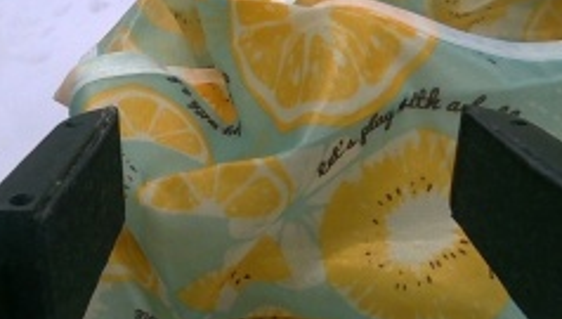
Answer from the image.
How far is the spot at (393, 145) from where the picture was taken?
11.6 cm

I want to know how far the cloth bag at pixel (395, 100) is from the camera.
11.6 cm

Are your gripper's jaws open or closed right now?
Open

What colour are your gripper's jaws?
Black or very dark grey

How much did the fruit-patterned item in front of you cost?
I can't tell its price from the photo.

